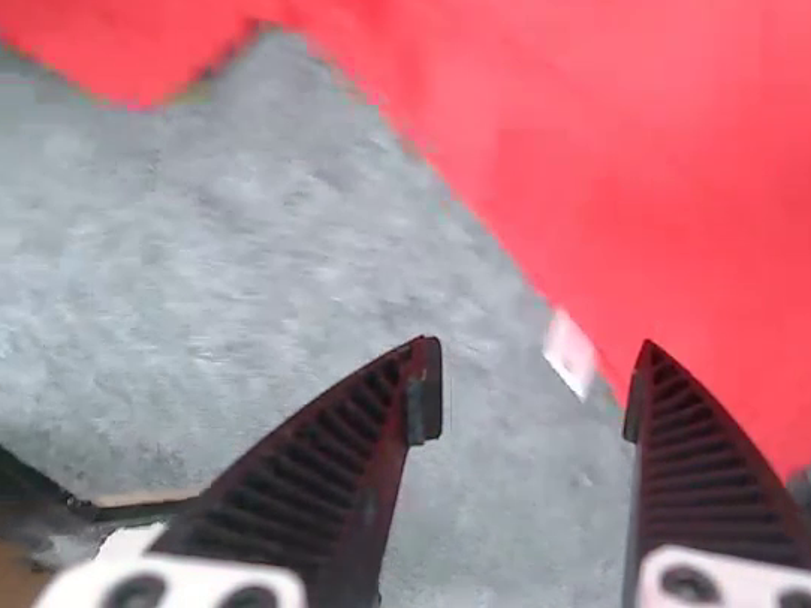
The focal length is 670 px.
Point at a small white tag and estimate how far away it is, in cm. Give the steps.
Pixel: (570, 351)
Opposite edges: (553, 369), (589, 339)
Size in the image = √((589 − 553)² + (369 − 339)²) = 47 px
Actual size ≈ 1.4 cm
Depth = focal length × actual size / size in the image = 670 × 1.4 / 47 = 20.0 cm
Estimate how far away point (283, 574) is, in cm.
7.2
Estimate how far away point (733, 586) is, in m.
0.072
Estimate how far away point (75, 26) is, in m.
0.159
